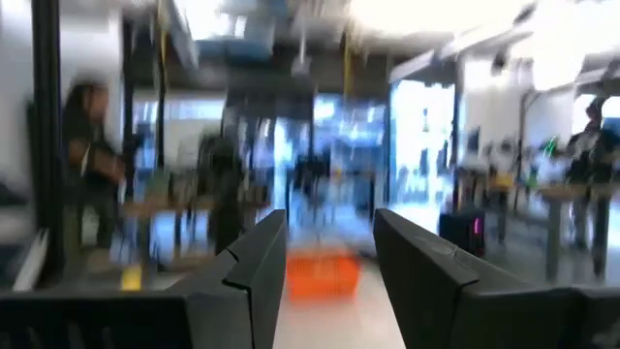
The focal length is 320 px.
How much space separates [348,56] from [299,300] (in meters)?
2.58

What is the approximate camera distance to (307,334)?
20.44 inches

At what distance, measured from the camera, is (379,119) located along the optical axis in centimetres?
290.1

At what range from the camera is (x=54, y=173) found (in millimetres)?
669

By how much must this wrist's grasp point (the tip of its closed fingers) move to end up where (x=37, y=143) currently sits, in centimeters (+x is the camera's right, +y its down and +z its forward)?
(-57.9, -7.5, 54.0)

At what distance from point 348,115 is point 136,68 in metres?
1.77

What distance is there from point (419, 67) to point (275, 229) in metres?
3.04

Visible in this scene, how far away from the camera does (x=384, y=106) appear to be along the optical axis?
2892 millimetres

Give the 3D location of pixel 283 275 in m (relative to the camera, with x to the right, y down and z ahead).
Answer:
(-0.007, 0.031, 0.094)

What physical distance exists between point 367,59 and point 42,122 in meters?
2.62

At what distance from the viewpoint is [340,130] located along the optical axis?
113.36 inches

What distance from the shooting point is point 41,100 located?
63.5 centimetres

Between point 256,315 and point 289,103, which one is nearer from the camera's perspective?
point 256,315

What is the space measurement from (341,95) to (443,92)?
909 mm

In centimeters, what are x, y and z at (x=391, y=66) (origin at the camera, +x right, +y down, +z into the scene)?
(76.0, -95.0, 284.1)

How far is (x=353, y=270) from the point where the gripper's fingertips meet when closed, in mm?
602

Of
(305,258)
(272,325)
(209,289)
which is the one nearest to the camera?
(209,289)

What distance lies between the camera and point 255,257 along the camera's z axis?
0.229ft

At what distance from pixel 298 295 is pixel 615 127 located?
2.91m

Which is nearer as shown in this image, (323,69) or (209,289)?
(209,289)

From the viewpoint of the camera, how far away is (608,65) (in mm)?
2287

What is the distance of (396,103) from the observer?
9.321 feet

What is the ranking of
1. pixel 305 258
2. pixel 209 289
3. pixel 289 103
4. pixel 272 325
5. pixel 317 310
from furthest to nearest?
pixel 289 103 → pixel 305 258 → pixel 317 310 → pixel 272 325 → pixel 209 289

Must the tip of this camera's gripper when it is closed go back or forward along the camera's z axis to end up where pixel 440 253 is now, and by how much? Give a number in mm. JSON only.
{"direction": "back", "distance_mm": 37}

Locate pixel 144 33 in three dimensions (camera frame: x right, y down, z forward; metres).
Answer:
(-1.229, -1.033, 2.335)

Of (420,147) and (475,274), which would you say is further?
(420,147)

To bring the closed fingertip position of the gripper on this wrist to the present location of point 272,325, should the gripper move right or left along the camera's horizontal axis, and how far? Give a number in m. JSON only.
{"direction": "left", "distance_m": 0.020}
